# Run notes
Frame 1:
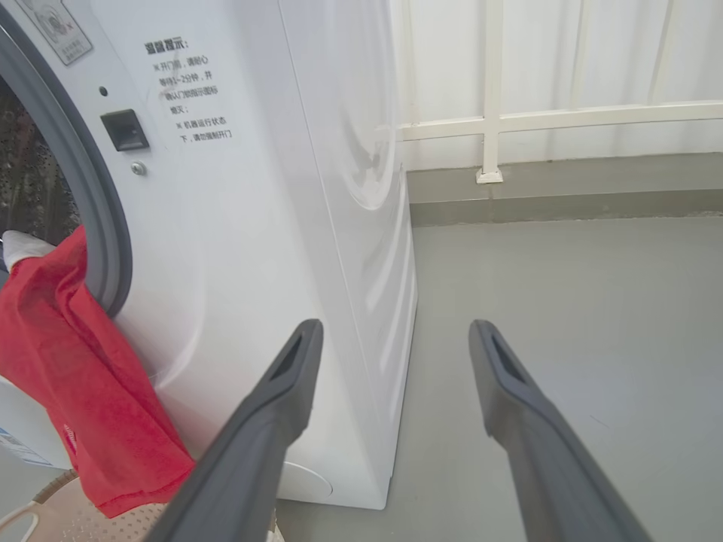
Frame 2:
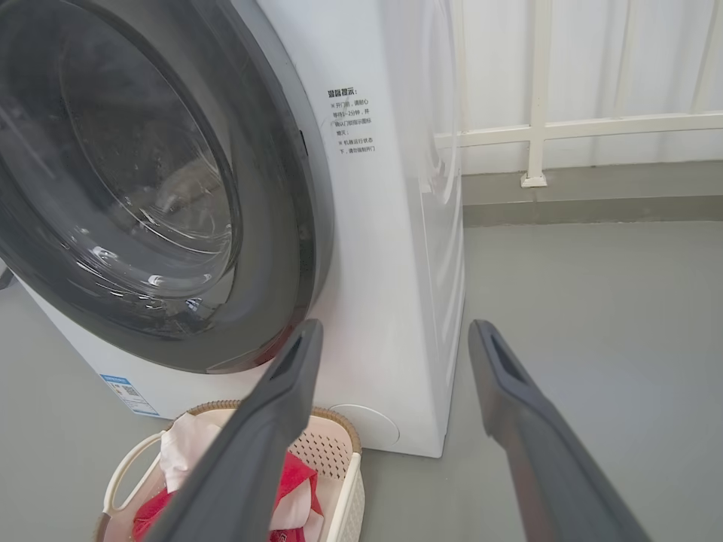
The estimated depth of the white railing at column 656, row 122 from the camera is thirty-four inches.
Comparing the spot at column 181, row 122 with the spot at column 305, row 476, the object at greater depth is the spot at column 305, row 476.
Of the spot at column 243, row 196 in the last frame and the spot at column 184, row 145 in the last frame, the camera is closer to the spot at column 243, row 196 in the last frame.
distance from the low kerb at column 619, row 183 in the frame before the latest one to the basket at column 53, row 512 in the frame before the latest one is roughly forty-seven inches
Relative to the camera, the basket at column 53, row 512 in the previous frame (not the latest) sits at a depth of fifteen inches.
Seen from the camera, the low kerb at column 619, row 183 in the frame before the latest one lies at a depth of thirty-five inches.
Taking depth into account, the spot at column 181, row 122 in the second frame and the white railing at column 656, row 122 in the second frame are forty-two inches apart.
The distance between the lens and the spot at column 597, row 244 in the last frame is thirty-five inches.
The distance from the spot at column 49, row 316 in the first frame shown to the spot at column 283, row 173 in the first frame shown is ten inches.
